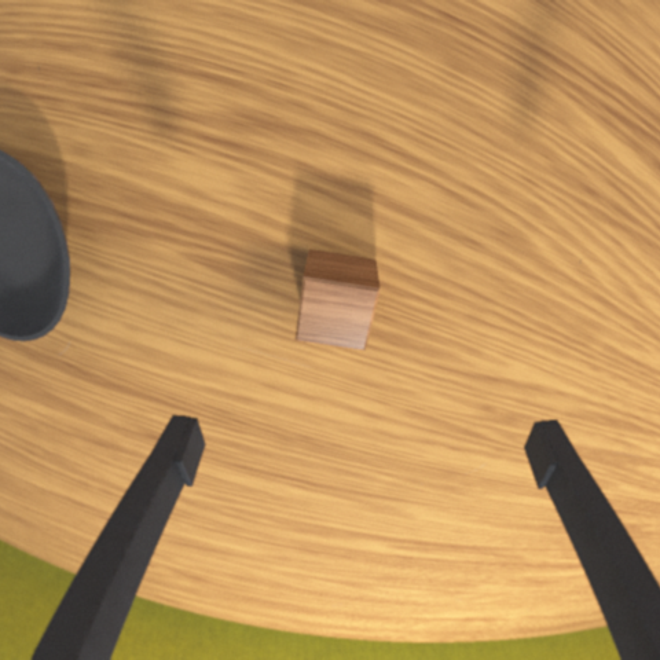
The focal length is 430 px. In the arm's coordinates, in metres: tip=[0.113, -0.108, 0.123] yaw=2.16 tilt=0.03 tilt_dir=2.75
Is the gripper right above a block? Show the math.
Block: pixel (337, 300)
Where the gripper would land: (360, 316)
Offset right in the image ≈ -0.010 m
Offset up in the image ≈ 0.025 m
Image right, in the arm's axes = (cos(yaw), sin(yaw)) = (cos(2.16), sin(2.16)) = (-0.556, 0.831)
Image up, in the arm's axes = (-sin(yaw), cos(yaw)) = (-0.831, -0.556)
Move = offset right · image right + offset up · image up = -0.010 · (-0.556, 0.831) + 0.025 · (-0.831, -0.556) = (-0.015, -0.022) m
Goal = tip + move = (0.113, -0.108) + (-0.015, -0.022) = (0.098, -0.130) m
Length of the move = √((-0.015)² + (-0.022)²) = 0.027 m
Lined up (within 0.02 m)? 0.027 ≥ 0.02, so no
